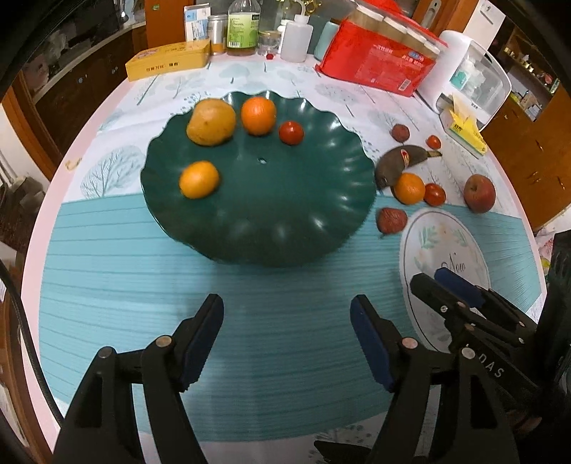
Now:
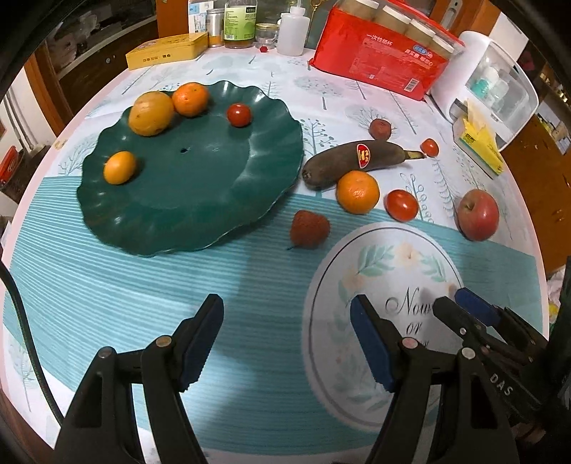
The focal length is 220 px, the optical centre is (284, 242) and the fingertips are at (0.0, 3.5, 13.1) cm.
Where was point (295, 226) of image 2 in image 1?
[385, 220]
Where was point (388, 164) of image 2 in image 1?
[417, 162]
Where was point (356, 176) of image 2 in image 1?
[408, 176]
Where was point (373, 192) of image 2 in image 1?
[421, 187]
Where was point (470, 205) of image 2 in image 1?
[474, 187]
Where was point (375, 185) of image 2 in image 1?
[421, 182]
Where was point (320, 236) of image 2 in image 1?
[404, 225]
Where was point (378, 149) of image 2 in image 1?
[412, 152]
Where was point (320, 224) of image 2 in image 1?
[402, 216]
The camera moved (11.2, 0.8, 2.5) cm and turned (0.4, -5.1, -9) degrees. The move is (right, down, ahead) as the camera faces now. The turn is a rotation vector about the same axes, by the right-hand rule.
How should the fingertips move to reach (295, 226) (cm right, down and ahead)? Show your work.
Same point in image 1: (385, 220)
Lens distortion: too large to triangulate
Estimated depth ≈ 16.3 cm
Right of the camera = (x - centre x) * depth / focal length = (295 - 284) * 16.3 / 220 = 0.8 cm
Down from the camera = (y - centre y) * depth / focal length = (226 - 242) * 16.3 / 220 = -1.2 cm
From the fingertips = (right, down, depth) - fingertips = (0.8, -1.2, 16.3) - (0.0, 3.5, 13.1) = (0.8, -4.7, 3.2) cm
Between the fingers? no
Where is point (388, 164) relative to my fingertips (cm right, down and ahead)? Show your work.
Same point in image 1: (417, 162)
Lens distortion: too large to triangulate
Estimated depth ≈ 21.6 cm
Right of the camera ≈ 11.7 cm
Down from the camera ≈ -8.7 cm
From the fingertips = (right, down, depth) - fingertips = (11.7, -8.7, 21.6) - (0.0, 3.5, 13.1) = (11.7, -12.2, 8.5) cm
Between the fingers? no
